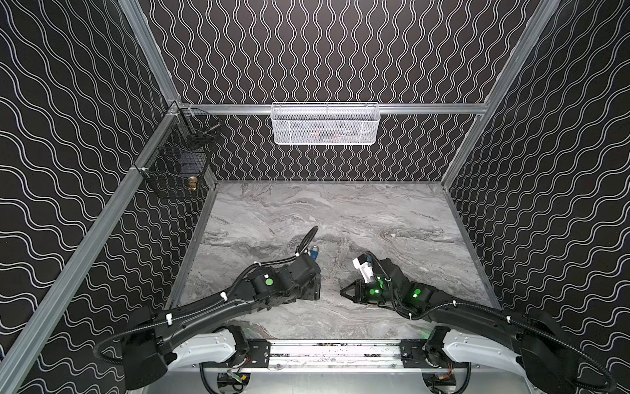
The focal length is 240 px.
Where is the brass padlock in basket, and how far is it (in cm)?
(192, 180), 82.3 cm
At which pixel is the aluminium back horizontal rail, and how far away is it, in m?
(478, 107), 0.936 m
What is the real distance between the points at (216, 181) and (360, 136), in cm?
76.3
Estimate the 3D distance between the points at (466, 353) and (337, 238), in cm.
56.1
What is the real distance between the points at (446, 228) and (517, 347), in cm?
66.2
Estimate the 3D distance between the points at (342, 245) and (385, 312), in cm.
29.4
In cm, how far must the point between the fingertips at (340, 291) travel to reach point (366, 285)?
10.7
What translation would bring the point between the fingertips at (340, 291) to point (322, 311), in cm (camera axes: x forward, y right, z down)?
5.9, -5.5, 8.9
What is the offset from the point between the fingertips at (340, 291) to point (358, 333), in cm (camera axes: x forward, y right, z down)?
1.2, 6.0, 14.2
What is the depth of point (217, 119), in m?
0.976
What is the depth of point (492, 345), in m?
0.541
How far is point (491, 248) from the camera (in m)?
0.934
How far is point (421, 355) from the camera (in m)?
0.752
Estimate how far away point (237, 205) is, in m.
1.133
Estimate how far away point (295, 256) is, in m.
0.584
